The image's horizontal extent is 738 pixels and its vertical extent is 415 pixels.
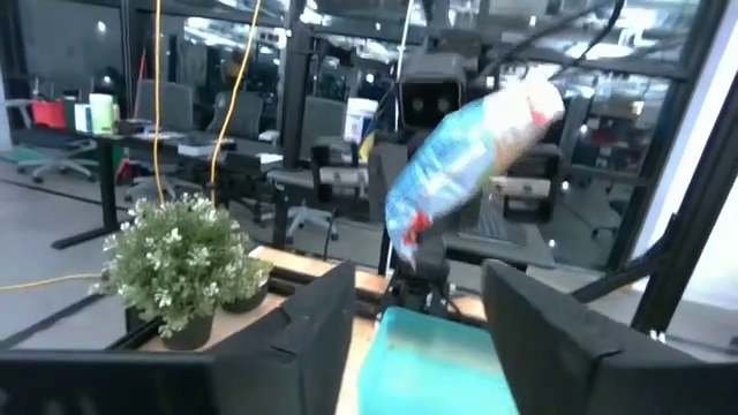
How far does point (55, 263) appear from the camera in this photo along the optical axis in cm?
229.6

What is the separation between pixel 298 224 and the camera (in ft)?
11.229

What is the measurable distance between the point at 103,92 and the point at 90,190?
3.135ft

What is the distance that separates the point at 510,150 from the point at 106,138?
2.541 meters

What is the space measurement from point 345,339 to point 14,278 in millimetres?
2855

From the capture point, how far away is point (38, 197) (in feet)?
10.652

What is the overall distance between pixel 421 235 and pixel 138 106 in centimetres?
384.9

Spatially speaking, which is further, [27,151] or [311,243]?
[27,151]

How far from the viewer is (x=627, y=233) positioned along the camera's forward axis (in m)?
3.708

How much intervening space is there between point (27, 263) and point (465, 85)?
2.963 m

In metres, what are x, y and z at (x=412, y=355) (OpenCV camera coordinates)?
(0.065, 0.234, 0.603)

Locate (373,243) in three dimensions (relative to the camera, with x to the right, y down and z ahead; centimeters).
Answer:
(0.6, 28.2, 323.9)

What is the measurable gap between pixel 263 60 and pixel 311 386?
384.6 cm

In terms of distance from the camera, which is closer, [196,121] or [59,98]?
[59,98]

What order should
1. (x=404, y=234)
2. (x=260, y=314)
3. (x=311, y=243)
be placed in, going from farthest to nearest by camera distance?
(x=311, y=243), (x=260, y=314), (x=404, y=234)

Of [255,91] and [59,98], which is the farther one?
[255,91]

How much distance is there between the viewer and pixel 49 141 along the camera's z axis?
392.4 cm

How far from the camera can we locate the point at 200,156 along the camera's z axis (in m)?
2.030

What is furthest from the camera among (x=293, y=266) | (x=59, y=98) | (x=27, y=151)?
(x=27, y=151)

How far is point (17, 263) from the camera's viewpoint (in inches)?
87.65

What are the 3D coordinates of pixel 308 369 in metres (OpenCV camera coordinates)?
(-0.011, 0.027, 0.063)

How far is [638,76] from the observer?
341.3 cm

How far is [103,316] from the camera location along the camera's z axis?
75.05 inches
